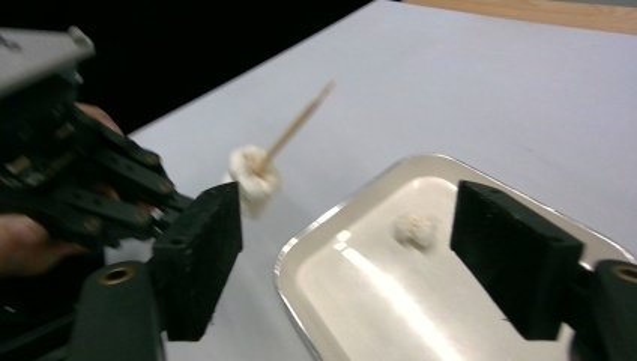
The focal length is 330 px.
- To bring the tray near (385, 298) over to the crumbly white ball near (415, 226), does the robot need to move it down or up in the image?
A. up
B. down
- A. up
- Is the width of the crumbly white ball near (415, 226) over 40 mm?
A. No
B. Yes
- A. No
- Without touching the camera, which way should the crumbly white ball near (415, 226) be moved sideways so that it's centred horizontally in the frame?
A. right
B. left
- B. left
